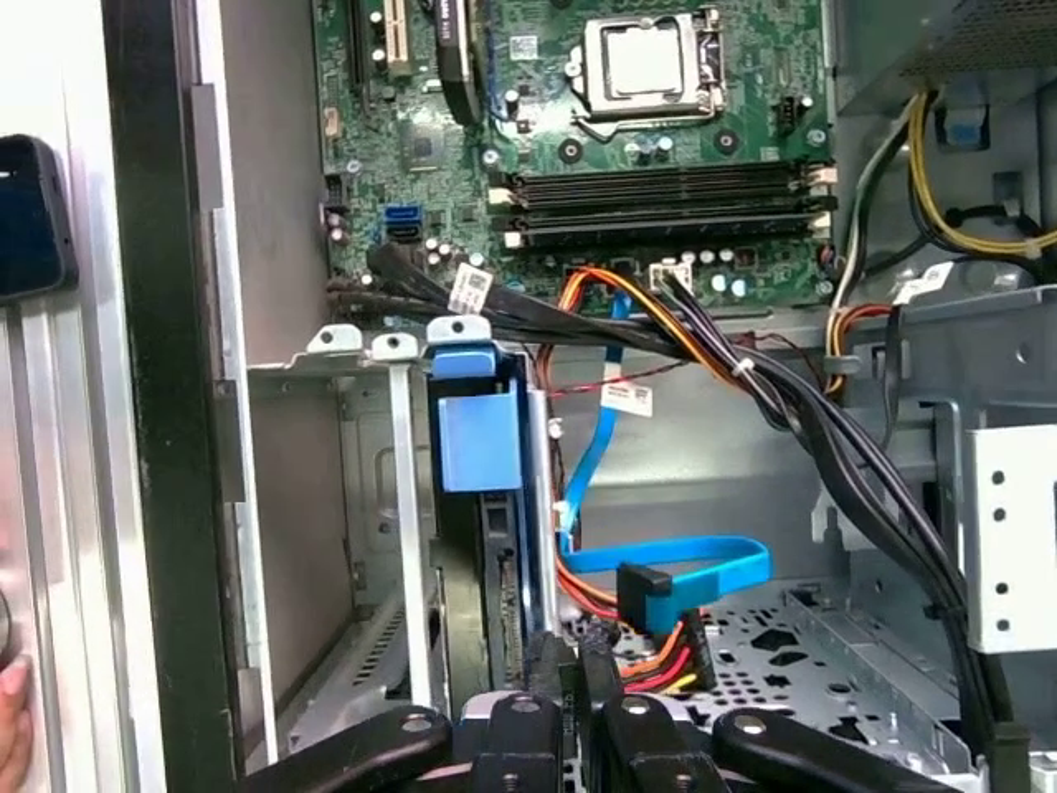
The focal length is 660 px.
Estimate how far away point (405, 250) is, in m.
0.290
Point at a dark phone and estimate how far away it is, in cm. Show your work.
Location: (38, 263)
Edges: (38, 141), (38, 293)
Size in pixels = 293 - 141 = 152 px
True size ≈ 7.5 cm
Distance from the camera = focal length × true size / size in pixels = 660 × 7.5 / 152 = 32.6 cm
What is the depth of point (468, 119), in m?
0.283
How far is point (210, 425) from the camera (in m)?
0.164
